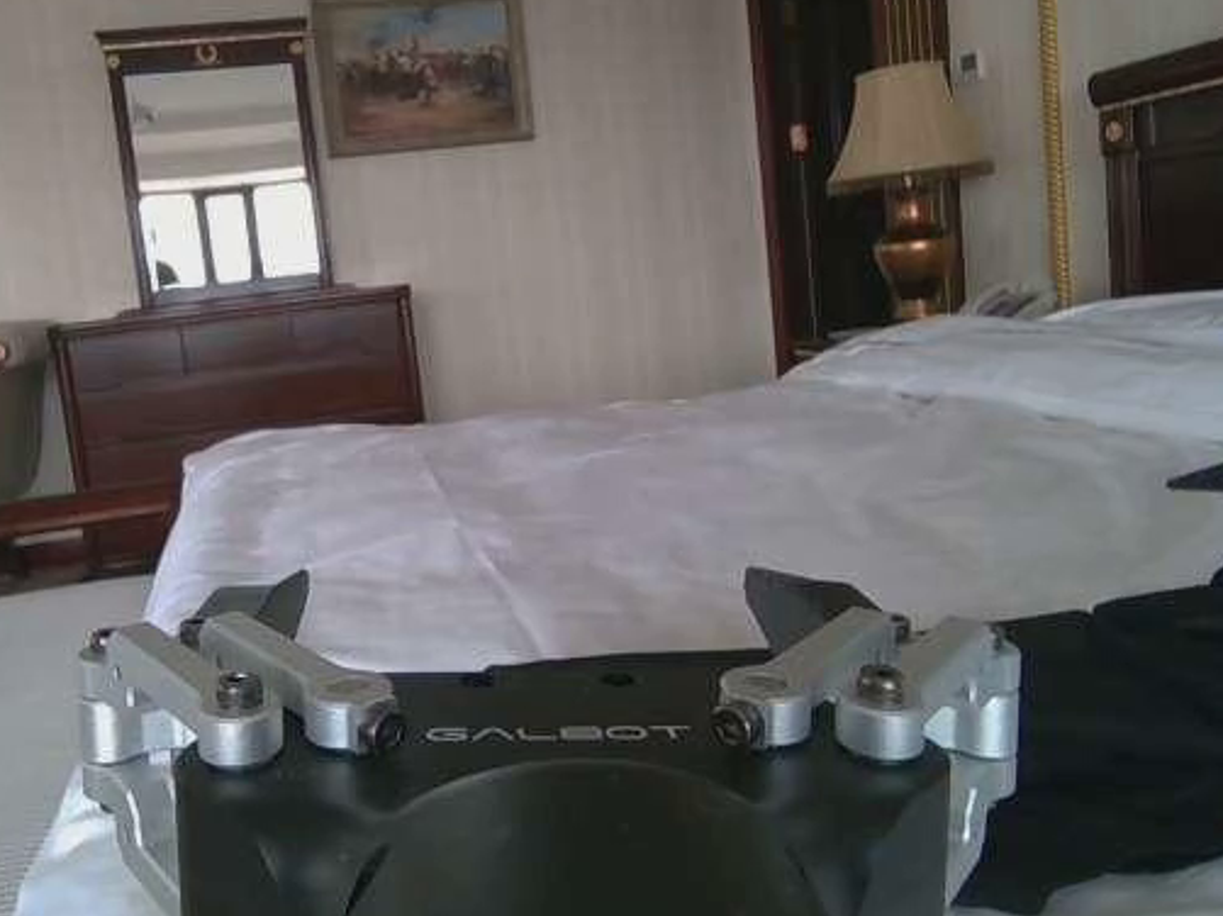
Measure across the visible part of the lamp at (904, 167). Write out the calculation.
Real span ~ 58.8 cm
Endpoints: (858, 75), (952, 262)
Apparent span = sqrt((952 - 858)**2 + (262 - 75)**2) = 209 px
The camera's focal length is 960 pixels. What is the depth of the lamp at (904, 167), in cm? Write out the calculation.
Depth = focal length * real span / apparent span = 960 * 58.8 / 209 = 270.1 cm
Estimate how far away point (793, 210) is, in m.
3.879
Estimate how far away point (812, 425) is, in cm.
131.7
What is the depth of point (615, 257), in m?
3.892
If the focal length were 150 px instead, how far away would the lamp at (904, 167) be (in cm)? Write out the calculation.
Depth = focal length * real span / apparent span = 150 * 58.8 / 209 = 42.2 cm
